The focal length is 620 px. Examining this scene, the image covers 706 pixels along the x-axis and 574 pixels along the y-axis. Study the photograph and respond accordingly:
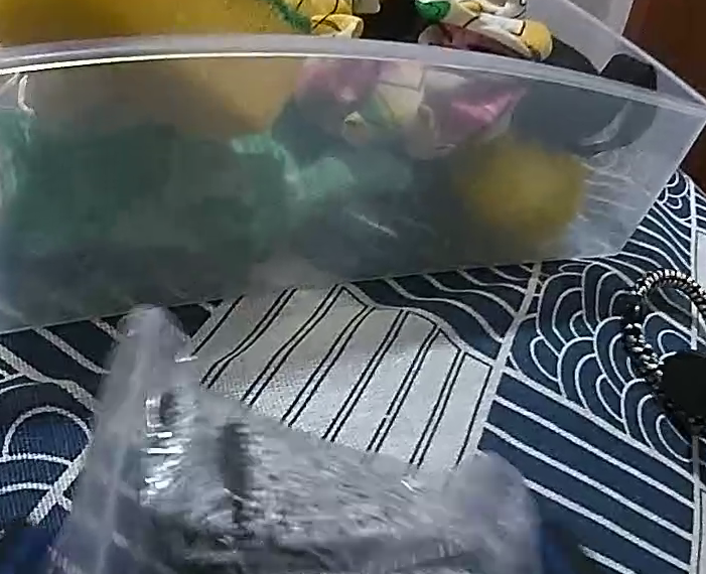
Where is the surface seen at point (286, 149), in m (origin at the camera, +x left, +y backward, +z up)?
(0.014, -0.129, 0.029)

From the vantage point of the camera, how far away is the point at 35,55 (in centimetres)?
8.8

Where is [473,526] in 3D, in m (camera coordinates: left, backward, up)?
(-0.021, -0.097, -0.039)

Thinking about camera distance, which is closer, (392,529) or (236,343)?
(392,529)

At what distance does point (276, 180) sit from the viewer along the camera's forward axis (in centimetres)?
13.5

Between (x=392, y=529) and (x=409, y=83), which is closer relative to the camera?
(x=392, y=529)

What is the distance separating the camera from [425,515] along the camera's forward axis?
96 millimetres

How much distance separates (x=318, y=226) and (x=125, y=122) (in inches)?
2.30

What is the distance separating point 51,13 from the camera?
98 millimetres

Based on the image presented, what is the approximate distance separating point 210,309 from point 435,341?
61mm

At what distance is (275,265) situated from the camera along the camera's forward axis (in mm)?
157

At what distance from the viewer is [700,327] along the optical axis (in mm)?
220

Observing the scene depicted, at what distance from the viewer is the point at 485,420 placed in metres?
0.15

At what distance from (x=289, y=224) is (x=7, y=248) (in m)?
0.07

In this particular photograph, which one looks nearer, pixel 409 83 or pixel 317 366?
pixel 409 83

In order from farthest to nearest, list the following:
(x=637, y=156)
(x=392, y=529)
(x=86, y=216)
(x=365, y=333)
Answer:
(x=637, y=156) → (x=365, y=333) → (x=86, y=216) → (x=392, y=529)

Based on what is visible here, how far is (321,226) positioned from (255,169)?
0.03m

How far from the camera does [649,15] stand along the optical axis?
77.00 inches

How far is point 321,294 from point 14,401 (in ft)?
0.28

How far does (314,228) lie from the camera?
152mm

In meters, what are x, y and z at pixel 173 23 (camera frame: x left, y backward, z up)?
(0.033, -0.108, 0.051)

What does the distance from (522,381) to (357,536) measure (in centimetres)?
9.2

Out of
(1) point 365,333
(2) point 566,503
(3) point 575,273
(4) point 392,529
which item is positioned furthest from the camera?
(3) point 575,273
